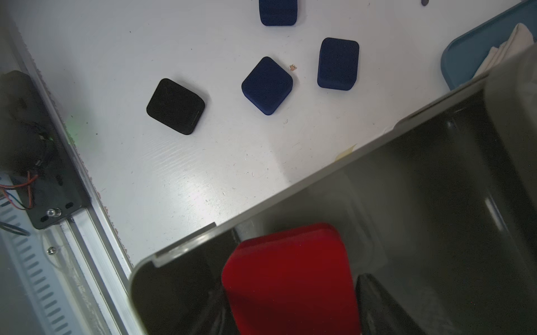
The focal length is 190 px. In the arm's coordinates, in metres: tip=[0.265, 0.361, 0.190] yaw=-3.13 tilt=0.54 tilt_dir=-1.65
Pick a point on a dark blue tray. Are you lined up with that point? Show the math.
Dark blue tray: at (465, 54)
Going straight down, the gripper lands at: (283, 282)
Error right in the picture ≈ 0.261 m
Error up in the picture ≈ 0.224 m
Picture right, in the arm's axes = (cos(yaw), sin(yaw)) = (cos(-3.13), sin(-3.13)) = (-1.000, -0.012)
Picture up, in the arm's axes = (-sin(yaw), cos(yaw)) = (0.012, -1.000)
Move = error right × picture right + error up × picture up = 0.261 × (-1.000, -0.012) + 0.224 × (0.012, -1.000) = (-0.258, -0.227) m
New position = tip + move = (0.265, 0.361) + (-0.258, -0.227) = (0.007, 0.134) m
Length of the move = √((-0.258)² + (-0.227)²) = 0.344 m
Lined up (within 0.02 m)? 0.344 ≥ 0.02, so no
